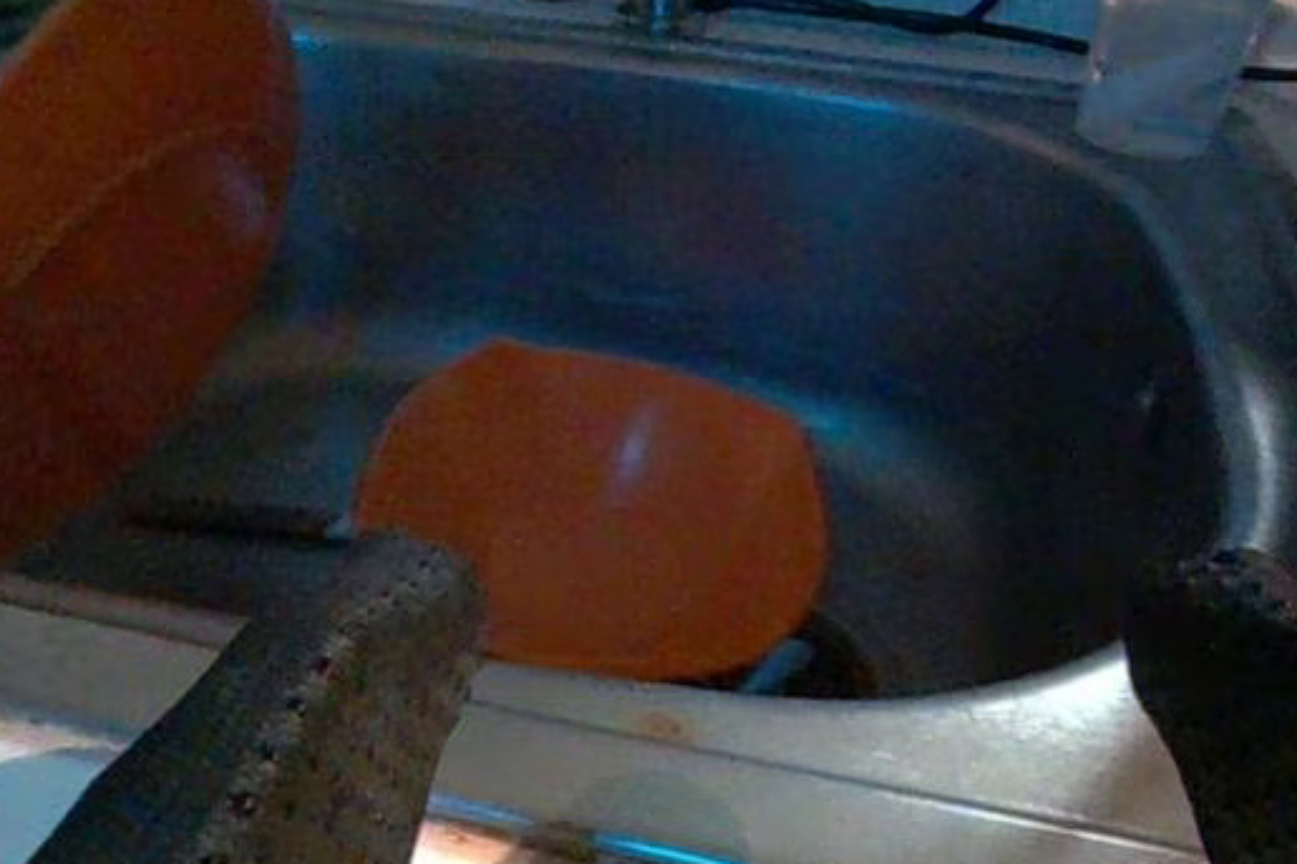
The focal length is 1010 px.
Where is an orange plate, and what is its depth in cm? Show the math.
Location: (633, 505)
Edge pixels: (364, 475), (824, 552)
Size in pixels = √((824 - 364)² + (552 - 475)²) = 466 px
Actual size ≈ 18.9 cm
Depth = focal length · actual size / size in pixels = 1010 · 18.9 / 466 = 41.0 cm
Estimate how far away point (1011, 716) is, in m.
0.158
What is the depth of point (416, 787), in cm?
8.6
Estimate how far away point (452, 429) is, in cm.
44.8
